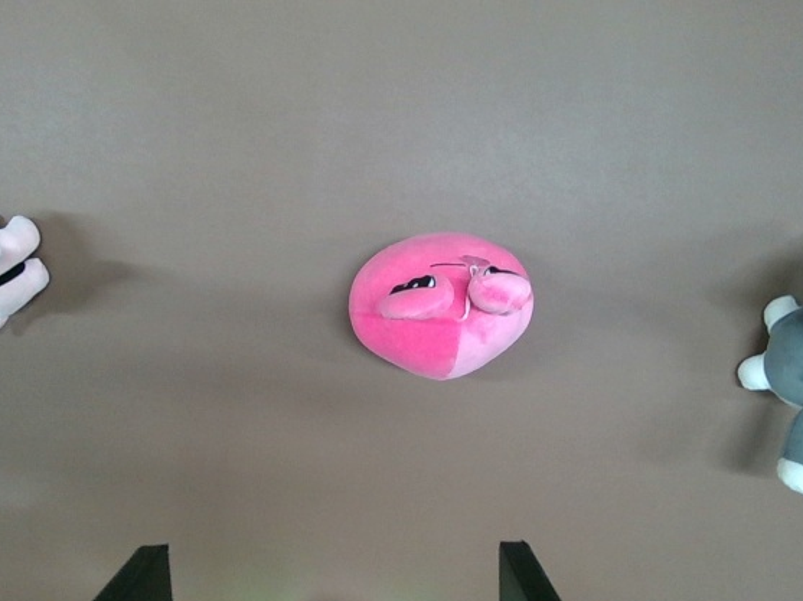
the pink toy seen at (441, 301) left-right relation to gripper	right
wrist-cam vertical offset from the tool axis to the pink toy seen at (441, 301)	up 0.063 m
